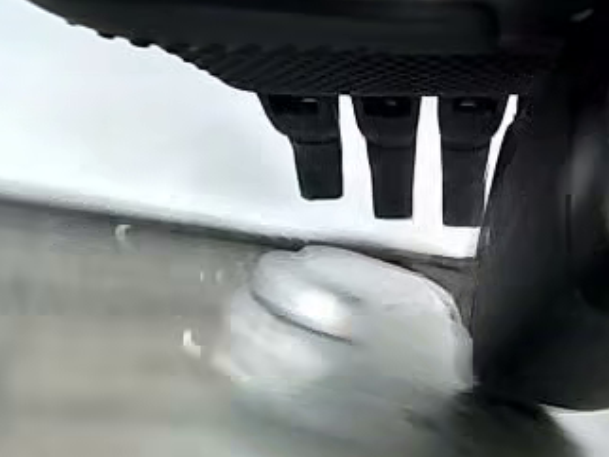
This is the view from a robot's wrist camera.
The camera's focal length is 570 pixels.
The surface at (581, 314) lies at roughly 6 centimetres from the camera.
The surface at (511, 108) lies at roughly 12 centimetres from the camera.
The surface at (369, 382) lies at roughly 21 centimetres from the camera.
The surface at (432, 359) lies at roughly 18 centimetres from the camera.
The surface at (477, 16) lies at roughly 6 centimetres from the camera.
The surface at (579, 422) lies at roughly 14 centimetres from the camera.
